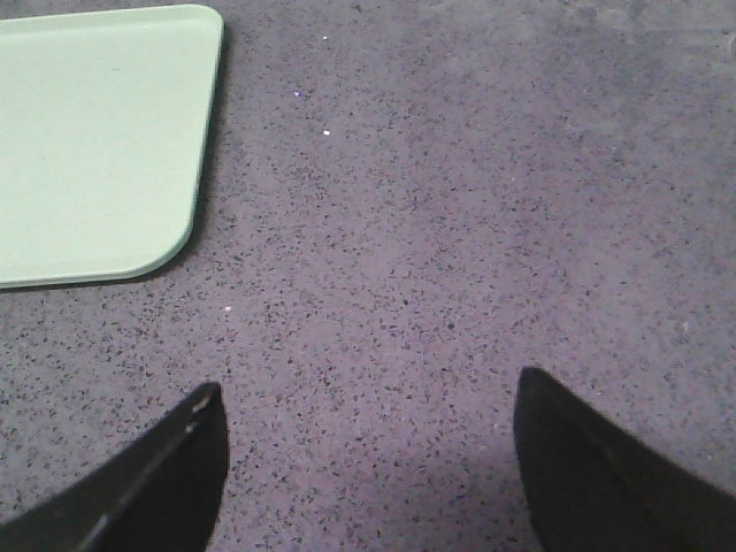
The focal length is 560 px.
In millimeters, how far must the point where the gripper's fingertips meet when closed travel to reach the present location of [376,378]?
158

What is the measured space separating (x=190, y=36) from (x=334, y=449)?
1.161 feet

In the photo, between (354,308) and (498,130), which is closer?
(354,308)

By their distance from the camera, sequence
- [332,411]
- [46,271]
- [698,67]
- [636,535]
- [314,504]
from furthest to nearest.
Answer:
[698,67] → [46,271] → [332,411] → [314,504] → [636,535]

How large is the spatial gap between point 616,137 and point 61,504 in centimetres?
36.5

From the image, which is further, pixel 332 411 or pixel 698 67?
pixel 698 67

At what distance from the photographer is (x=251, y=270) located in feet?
1.03

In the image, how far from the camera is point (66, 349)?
293 mm

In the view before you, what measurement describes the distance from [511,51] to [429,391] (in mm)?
276

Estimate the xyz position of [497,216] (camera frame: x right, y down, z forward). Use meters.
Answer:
(0.077, -0.026, 0.327)

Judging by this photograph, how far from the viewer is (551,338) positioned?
10.99 inches

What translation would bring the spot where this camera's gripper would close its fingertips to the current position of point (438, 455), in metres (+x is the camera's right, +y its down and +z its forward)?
(0.030, 0.053, 0.133)

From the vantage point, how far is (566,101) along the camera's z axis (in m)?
0.38

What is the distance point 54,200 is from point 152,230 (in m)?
0.07

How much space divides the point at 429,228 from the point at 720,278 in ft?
0.50

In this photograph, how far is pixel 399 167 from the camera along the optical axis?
0.36m

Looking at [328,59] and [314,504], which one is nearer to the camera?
[314,504]

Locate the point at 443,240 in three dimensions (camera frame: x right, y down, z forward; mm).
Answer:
(44, -12, 319)

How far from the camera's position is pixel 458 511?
0.774ft

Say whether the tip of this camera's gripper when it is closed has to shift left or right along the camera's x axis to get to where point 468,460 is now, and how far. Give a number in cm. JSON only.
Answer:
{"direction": "right", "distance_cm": 4.2}

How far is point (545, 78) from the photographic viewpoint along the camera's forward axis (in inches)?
15.69

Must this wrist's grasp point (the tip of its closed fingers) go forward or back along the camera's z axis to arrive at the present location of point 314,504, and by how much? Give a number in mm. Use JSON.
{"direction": "forward", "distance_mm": 125}

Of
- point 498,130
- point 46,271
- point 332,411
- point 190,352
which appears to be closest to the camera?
point 332,411

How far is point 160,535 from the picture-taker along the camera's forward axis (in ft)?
0.26

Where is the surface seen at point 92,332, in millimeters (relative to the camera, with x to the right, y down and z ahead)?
(-142, 37, 297)

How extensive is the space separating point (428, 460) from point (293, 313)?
101 mm

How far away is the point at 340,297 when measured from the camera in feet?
0.99
